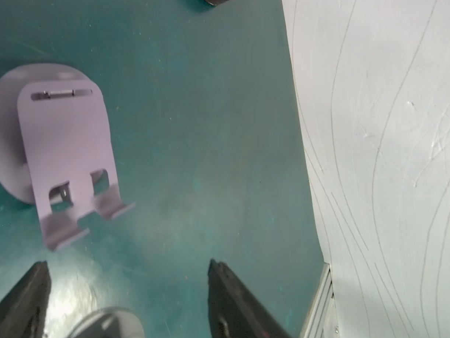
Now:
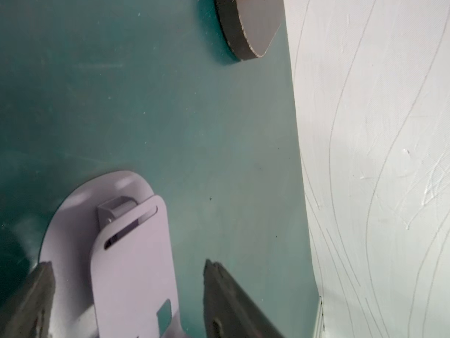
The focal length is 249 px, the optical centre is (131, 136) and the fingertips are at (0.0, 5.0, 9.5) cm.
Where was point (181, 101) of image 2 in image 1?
[135, 26]
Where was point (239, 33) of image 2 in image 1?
out of view
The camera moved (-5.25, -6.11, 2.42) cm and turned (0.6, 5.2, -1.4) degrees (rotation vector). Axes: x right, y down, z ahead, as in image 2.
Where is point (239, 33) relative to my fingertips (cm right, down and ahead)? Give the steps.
Match in image 1: out of view, so can't triangulate
Depth by eye ≈ 24.1 cm
Right of the camera ≈ 10.4 cm
Down from the camera ≈ -9.3 cm
Offset = (right, down, depth) - fingertips = (10.4, -9.3, 24.1) - (0.0, 5.0, 9.5) = (10.4, -14.3, 14.6) cm
Between the fingers? no
